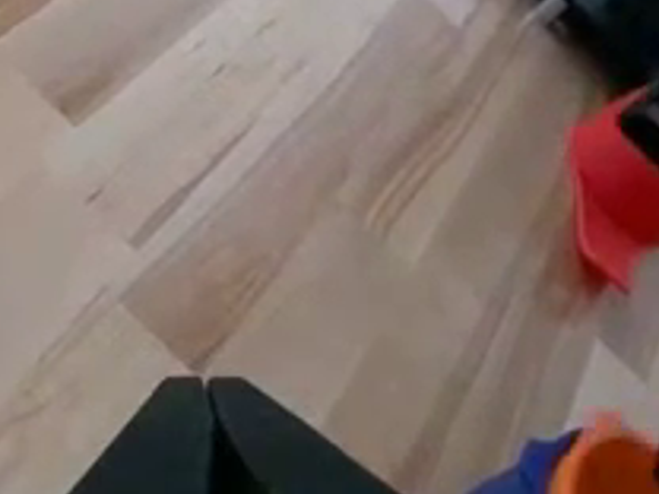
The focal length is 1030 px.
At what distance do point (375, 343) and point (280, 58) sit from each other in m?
0.135

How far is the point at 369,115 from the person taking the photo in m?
0.473

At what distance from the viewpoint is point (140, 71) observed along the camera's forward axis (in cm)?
39.6

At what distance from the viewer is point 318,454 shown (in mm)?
87

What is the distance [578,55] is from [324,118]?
0.227 meters

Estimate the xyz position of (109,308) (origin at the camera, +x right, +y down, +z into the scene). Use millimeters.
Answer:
(-72, 20, 330)

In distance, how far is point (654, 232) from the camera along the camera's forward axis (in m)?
0.547

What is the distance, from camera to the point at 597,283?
20.28 inches

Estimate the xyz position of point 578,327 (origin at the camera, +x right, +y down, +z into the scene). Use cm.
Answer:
(10.7, 3.6, 48.8)

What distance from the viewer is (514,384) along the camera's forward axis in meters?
0.442

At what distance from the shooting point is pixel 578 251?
0.520 metres

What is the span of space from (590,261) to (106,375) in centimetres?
27.5

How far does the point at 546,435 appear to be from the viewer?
0.438m

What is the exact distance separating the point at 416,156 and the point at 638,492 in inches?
7.18

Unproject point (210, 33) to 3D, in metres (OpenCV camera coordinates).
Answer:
(-0.051, -0.090, 0.433)

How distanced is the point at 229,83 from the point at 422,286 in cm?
11.5

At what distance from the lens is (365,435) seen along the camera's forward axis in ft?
1.230

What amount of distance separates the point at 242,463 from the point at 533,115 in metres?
0.495
